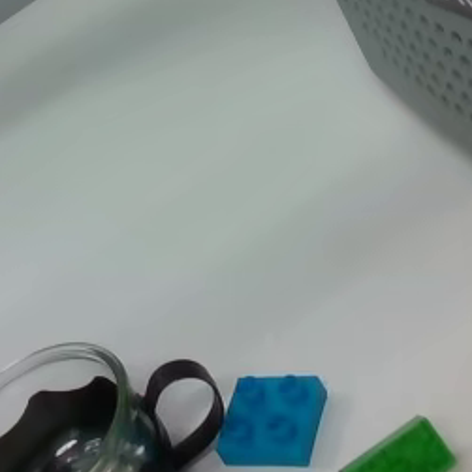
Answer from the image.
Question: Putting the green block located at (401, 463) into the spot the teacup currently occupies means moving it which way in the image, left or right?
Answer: Left

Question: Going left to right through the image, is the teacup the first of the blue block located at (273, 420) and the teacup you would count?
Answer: Yes

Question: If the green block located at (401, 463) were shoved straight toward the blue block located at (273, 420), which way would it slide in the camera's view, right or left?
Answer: Left

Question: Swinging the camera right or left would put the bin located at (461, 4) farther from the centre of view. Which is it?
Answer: Left

